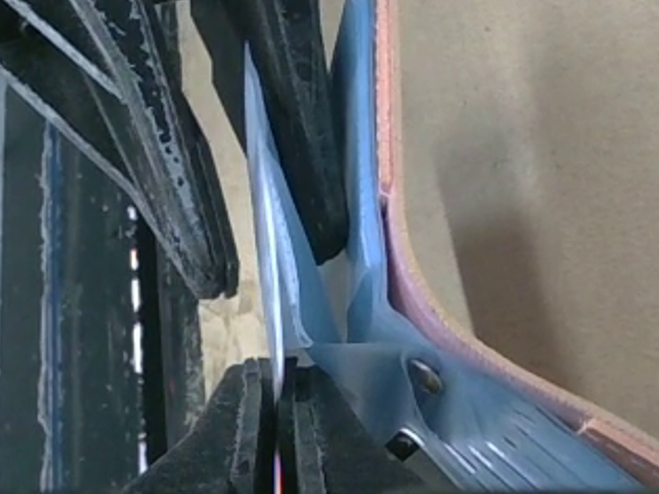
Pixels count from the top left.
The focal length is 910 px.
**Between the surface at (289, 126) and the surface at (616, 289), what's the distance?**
Approximately 10.1 centimetres.

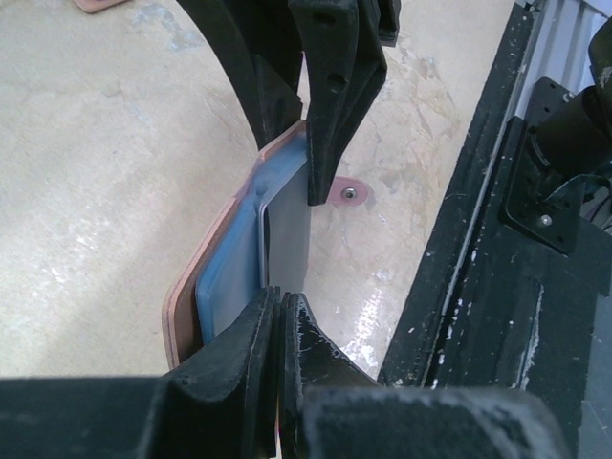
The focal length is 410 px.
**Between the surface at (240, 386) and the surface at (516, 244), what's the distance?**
Approximately 32.8 centimetres.

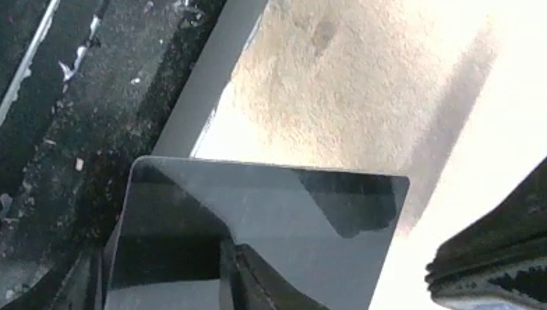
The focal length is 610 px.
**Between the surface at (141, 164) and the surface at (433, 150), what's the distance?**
Approximately 9.2 centimetres.

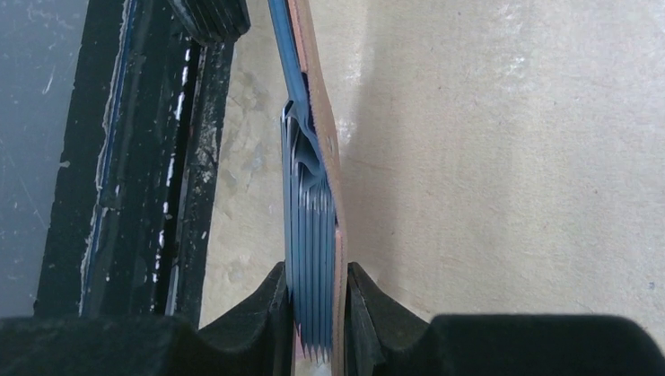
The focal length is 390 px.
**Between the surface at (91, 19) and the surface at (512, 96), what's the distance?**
Approximately 31.4 centimetres.

